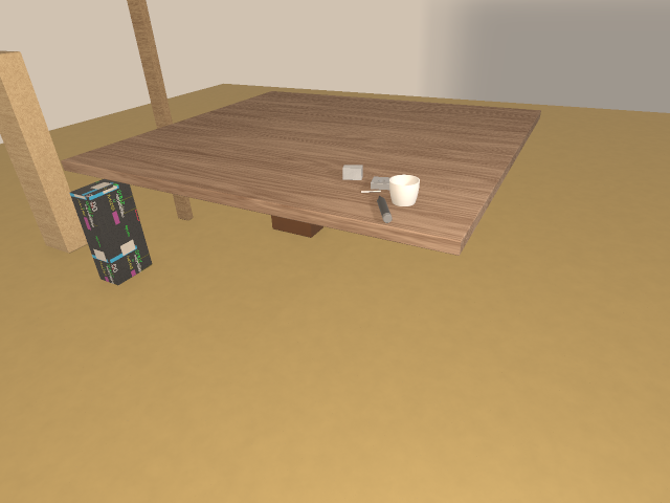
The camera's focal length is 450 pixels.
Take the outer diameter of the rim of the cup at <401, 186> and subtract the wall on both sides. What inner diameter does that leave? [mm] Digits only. 56
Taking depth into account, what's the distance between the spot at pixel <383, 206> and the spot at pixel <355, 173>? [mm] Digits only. 193
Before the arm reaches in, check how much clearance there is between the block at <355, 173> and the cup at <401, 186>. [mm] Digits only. 120
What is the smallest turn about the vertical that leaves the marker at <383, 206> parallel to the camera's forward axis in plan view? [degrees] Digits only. 2
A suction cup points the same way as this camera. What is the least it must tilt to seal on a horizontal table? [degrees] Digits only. 60
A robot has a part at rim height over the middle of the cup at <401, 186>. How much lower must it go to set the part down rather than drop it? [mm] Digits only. 38
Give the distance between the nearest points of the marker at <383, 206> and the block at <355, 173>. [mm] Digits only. 116
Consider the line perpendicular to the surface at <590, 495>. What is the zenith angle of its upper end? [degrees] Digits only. 0
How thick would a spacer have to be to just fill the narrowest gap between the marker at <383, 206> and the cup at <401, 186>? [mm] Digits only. 14
